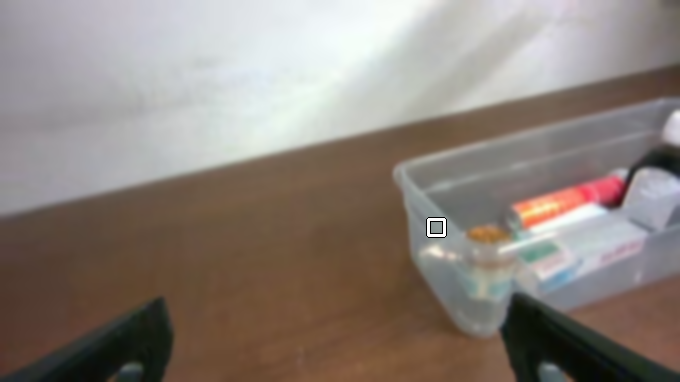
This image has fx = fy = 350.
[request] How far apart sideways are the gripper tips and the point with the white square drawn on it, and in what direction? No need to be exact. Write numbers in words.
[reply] Right three inches.
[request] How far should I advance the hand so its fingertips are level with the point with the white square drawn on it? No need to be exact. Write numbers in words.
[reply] Five inches.
